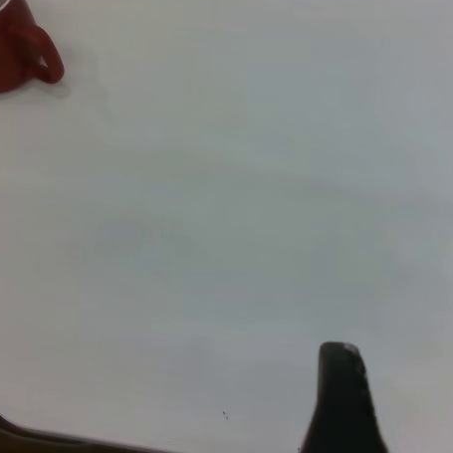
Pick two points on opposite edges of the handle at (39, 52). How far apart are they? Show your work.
Physical span ≈ 5.9 cm
Edge pixels: (26, 25), (54, 82)
Span in pixels = √((54 - 26)² + (82 - 25)²) = 64 px
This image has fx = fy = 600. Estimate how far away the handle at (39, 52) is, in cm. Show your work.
Distance from the camera = focal length · physical span / span in pixels = 600 · 5.9 / 64 = 55.3 cm
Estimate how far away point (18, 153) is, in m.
0.554
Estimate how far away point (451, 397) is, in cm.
46.8
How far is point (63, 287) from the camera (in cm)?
49.5
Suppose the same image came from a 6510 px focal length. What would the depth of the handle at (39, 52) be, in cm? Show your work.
Distance from the camera = focal length · physical span / span in pixels = 6510 · 5.9 / 64 = 600.1 cm
